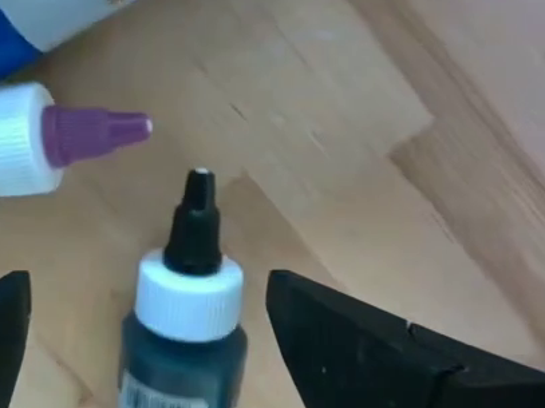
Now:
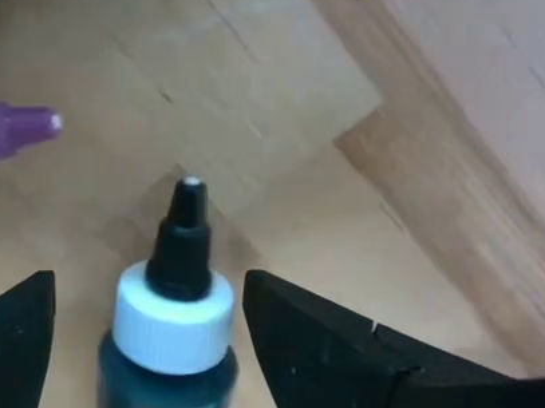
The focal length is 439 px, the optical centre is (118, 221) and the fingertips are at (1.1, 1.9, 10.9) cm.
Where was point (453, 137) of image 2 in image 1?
[501, 155]
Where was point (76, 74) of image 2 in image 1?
[163, 88]
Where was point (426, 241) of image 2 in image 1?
[476, 252]
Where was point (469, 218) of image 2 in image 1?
[517, 232]
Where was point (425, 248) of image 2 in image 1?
[473, 259]
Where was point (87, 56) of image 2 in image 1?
[173, 73]
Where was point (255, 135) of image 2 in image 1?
[315, 146]
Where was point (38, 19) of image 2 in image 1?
[136, 41]
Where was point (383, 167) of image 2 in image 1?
[433, 180]
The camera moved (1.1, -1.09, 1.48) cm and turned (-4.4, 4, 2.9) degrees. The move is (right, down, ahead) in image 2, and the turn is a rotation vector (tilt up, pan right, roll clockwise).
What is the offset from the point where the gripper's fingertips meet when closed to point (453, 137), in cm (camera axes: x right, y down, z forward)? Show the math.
Same point in image 1: (501, 155)
Lens distortion: small
Corrected for the turn = (501, 155) rotated by (4.4, -4, -2.9) degrees = (451, 107)
Disparity in y = 107 - 137 = -30 px
Pixels from centre = 107 - 221 = -114 px
Depth = (focal length * move down - pixels from centre * move ahead) / disparity = (439 * (-1.09) - (-114) * 1.48) / (-30) = (-478.51 - (-168.72)) / (-30) = -309.79 / (-30) = 10.3 cm
Right of the camera = (x - centre x) * depth / focal length = (453 - 118) * 10.3 / 439 = 7.9 cm
Down from the camera = (y - centre y) * depth / focal length = (137 - 221) * 10.3 / 439 = -2.0 cm
From the fingertips = (right, down, depth) - fingertips = (7.9, -2.0, 10.3) - (1.1, 1.9, 10.9) = (6.8, -3.9, -0.6) cm
Would the fingertips close on that exact spot? no
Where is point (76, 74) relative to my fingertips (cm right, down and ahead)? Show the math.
Same point in image 1: (163, 88)
Lens distortion: small
Corrected for the turn = (163, 88) rotated by (4.4, -4, -2.9) degrees = (125, 50)
Disparity in x = 125 - 76 = 49 px
Pixels from centre = 125 - 118 = 7 px
Depth = (focal length * move right - pixels from centre * move ahead) / disparity = (439 * 1.1 - 7 * 1.48) / 49 = (482.9 - 10.36) / 49 = 472.54 / 49 = 9.6 cm
Right of the camera = (x - centre x) * depth / focal length = (76 - 118) * 9.6 / 439 = -0.9 cm
Down from the camera = (y - centre y) * depth / focal length = (74 - 221) * 9.6 / 439 = -3.2 cm
From the fingertips = (right, down, depth) - fingertips = (-0.9, -3.2, 9.6) - (1.1, 1.9, 10.9) = (-2.0, -5.1, -1.3) cm
Would the fingertips close on that exact spot? no
